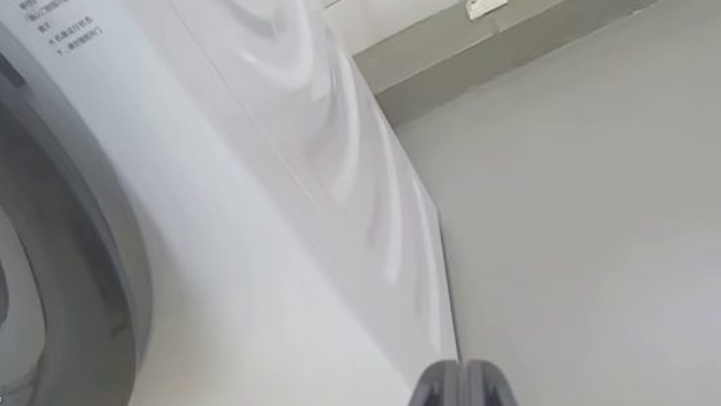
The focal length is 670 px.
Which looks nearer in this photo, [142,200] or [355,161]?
[142,200]

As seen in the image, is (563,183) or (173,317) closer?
(173,317)

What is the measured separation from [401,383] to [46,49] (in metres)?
0.322

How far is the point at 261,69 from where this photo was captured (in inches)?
20.89

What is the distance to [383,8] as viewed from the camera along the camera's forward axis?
138.1 cm

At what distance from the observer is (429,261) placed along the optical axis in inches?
30.26

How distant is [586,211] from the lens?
0.810 metres

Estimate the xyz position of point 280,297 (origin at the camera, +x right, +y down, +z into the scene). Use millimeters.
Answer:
(-58, 67, 476)

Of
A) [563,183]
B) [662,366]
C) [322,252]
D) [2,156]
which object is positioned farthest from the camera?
[563,183]

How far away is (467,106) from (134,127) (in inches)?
33.85

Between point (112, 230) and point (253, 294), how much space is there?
10.5cm

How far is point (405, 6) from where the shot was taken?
137.7 centimetres

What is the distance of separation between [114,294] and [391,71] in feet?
3.119

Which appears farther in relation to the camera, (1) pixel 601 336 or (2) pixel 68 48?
(1) pixel 601 336

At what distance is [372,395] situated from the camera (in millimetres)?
528

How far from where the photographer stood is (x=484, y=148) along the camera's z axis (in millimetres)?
1057

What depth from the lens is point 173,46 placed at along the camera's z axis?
40.9 centimetres

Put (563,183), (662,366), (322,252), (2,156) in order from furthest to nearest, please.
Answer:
1. (563,183)
2. (662,366)
3. (322,252)
4. (2,156)

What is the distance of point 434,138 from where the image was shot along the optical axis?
117.4 centimetres

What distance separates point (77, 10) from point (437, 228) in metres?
0.600

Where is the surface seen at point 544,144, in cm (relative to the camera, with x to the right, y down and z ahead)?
(26.8, -8.7, 98.2)

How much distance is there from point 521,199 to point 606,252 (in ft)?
0.618

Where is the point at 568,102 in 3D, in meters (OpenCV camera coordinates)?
(0.320, -0.156, 1.040)
